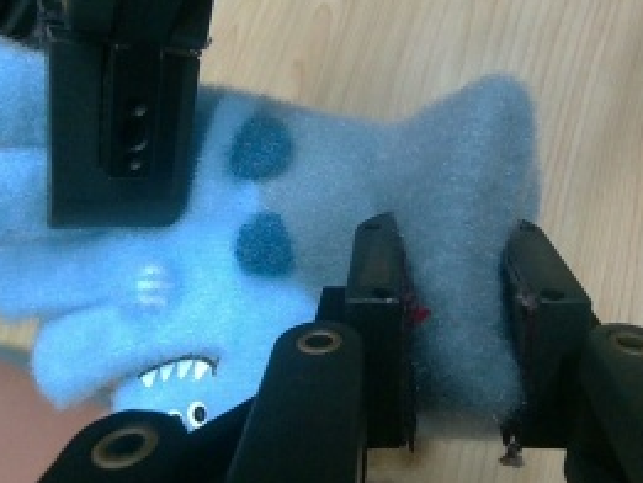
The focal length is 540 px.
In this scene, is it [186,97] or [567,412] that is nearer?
[567,412]

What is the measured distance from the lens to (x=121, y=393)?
133mm

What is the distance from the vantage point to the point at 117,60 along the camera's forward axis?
0.306ft

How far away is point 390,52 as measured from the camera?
30.1 cm

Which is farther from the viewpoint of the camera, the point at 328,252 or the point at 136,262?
the point at 136,262

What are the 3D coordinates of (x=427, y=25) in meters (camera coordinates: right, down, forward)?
(0.060, -0.122, 0.295)

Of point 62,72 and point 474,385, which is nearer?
point 474,385

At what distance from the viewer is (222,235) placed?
0.11 m

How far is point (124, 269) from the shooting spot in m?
0.13

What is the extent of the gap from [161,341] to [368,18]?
0.26 m

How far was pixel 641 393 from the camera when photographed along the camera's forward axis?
2.24 inches

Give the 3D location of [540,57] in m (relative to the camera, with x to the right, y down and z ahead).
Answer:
(0.110, -0.093, 0.256)

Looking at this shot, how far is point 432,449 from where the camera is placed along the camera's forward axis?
0.716 ft

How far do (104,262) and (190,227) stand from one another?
0.03 metres

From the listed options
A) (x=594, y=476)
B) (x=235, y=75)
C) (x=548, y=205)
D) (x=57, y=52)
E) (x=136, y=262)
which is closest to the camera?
(x=594, y=476)

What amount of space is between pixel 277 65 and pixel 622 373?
1.020 feet

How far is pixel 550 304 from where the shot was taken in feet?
0.23

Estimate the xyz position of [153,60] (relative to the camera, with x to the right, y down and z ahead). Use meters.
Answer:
(-0.028, -0.031, 0.096)

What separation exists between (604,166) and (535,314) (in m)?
0.19

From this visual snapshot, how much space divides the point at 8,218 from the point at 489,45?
240 millimetres

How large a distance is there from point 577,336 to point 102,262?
0.10 metres

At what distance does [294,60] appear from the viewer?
1.093 feet

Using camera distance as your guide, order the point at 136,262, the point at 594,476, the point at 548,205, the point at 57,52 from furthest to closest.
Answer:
the point at 548,205, the point at 136,262, the point at 57,52, the point at 594,476
